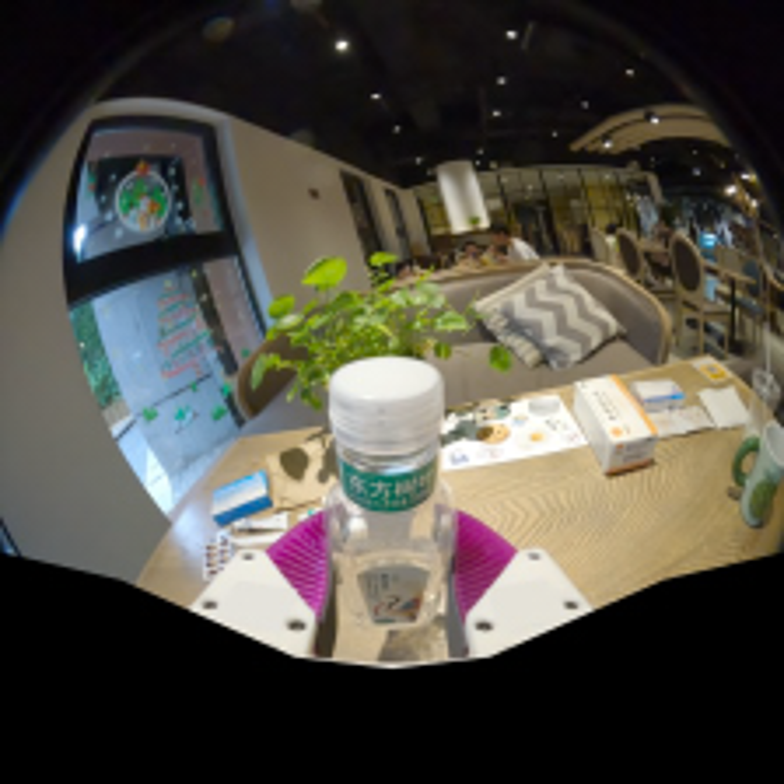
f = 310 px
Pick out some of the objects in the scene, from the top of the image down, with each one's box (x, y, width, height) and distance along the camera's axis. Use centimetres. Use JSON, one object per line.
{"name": "white pendant lamp", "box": [438, 161, 52, 73], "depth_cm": 407.7}
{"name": "green potted plant", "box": [252, 252, 259, 158], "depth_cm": 41.8}
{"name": "beige sofa", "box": [238, 259, 434, 175], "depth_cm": 112.9}
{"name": "gray chevron pillow", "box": [500, 266, 123, 102], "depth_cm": 102.2}
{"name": "white tissue box", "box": [574, 378, 84, 98], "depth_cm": 29.6}
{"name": "blue medicine box", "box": [210, 472, 63, 53], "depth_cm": 39.6}
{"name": "pill blister pack", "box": [203, 532, 31, 49], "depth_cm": 33.8}

